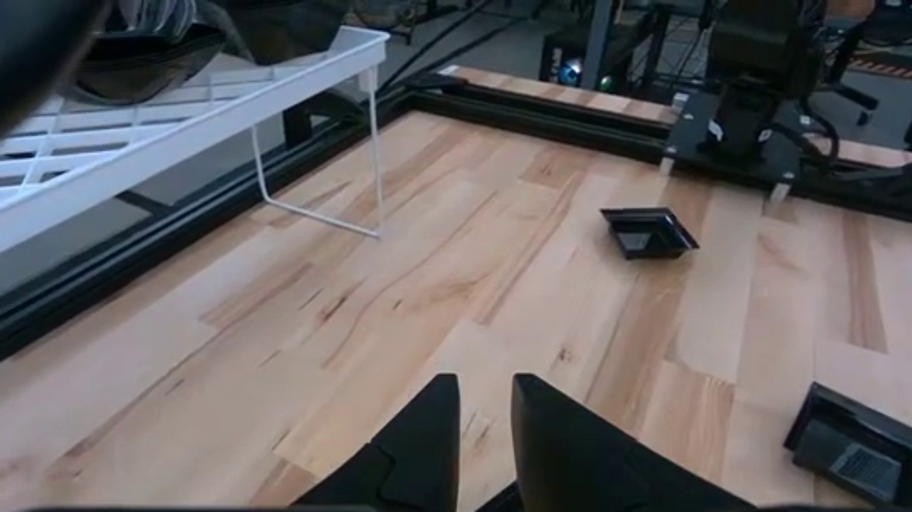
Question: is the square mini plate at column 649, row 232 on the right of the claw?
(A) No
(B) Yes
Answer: B

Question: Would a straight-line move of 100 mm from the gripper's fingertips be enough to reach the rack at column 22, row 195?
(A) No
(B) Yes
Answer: A

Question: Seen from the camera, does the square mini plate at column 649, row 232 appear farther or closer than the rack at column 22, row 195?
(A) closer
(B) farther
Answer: B

